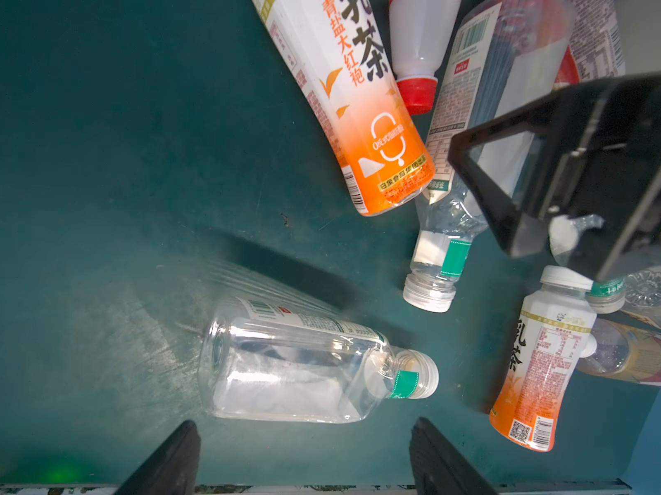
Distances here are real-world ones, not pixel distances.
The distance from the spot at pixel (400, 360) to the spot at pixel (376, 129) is 17.2 centimeters.
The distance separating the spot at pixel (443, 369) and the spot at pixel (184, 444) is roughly 29.7 centimeters.
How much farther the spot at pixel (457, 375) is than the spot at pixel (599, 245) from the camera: 21.4 centimeters.
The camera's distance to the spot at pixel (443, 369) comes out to 31.0 centimeters.
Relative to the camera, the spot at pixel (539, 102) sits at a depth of 13.5 centimeters.
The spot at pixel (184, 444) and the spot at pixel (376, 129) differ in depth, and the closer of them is the spot at pixel (184, 444).
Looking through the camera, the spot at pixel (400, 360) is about 23.9 centimeters away.
